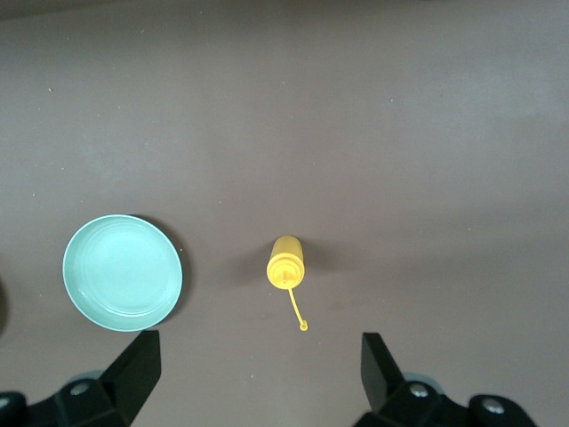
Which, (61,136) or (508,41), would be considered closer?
(508,41)

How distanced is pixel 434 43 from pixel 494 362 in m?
0.54

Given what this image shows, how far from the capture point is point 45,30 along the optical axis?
53.8 cm

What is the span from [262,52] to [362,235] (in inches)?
13.00

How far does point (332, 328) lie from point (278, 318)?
0.307 feet

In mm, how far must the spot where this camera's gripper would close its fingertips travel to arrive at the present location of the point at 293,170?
415

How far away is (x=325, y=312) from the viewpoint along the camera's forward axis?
587 mm

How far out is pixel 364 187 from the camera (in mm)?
557

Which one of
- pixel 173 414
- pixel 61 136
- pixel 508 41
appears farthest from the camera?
pixel 173 414

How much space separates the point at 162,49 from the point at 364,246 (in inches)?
17.77

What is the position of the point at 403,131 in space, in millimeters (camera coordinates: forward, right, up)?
(544, 185, 133)

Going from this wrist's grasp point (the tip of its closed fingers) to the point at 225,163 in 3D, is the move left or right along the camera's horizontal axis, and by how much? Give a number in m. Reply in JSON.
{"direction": "left", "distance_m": 0.089}

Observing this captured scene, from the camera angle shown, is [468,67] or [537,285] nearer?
[468,67]

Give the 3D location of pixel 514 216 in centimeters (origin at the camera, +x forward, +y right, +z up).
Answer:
(55.7, 37.1, -0.3)

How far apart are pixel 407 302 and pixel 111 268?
50.4 centimetres

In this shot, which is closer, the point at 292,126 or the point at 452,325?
the point at 292,126

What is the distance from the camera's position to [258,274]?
0.58 meters

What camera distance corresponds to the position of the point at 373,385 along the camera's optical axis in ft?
0.42

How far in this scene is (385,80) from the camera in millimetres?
535

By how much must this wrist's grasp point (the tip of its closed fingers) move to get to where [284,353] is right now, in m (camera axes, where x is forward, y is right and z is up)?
(0.436, 0.006, -0.182)

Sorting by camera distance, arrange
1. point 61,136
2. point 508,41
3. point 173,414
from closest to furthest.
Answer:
point 508,41, point 61,136, point 173,414

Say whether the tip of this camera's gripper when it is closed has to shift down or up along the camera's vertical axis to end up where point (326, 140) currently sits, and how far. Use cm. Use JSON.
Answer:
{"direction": "up", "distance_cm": 17.9}

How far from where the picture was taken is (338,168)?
55.4 centimetres

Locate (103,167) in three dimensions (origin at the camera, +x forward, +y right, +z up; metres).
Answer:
(0.564, -0.302, 0.078)

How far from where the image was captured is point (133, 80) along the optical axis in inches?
21.43

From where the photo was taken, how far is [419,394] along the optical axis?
0.333ft

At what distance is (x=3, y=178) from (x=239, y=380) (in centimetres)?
53.0
